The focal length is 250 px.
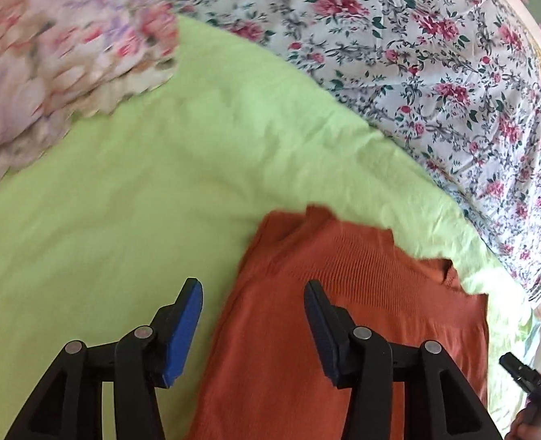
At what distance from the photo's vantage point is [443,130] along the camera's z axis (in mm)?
258

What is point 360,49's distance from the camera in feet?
0.748

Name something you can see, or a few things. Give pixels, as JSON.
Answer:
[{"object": "pale quilted blanket", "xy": [27, 69]}]

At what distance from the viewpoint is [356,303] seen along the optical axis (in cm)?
23.1

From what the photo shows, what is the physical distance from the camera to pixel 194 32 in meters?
0.225

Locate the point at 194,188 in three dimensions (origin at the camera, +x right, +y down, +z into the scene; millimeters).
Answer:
(-70, -29, 221)

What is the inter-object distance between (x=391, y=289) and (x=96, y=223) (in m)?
0.311

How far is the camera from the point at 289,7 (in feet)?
0.686

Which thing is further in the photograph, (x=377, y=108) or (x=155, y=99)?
(x=377, y=108)

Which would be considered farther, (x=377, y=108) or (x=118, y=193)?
(x=377, y=108)

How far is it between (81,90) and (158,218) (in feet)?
0.601

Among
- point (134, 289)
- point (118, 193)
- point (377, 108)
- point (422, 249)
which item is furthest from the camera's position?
point (422, 249)

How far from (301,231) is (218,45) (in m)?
0.229

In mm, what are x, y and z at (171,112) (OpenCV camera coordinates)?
(-102, -113, 230)

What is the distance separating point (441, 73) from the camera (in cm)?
20.0

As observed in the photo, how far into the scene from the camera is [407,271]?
28.0cm

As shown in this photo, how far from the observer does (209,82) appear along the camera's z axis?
0.237 metres

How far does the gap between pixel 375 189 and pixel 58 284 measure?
1.153 feet
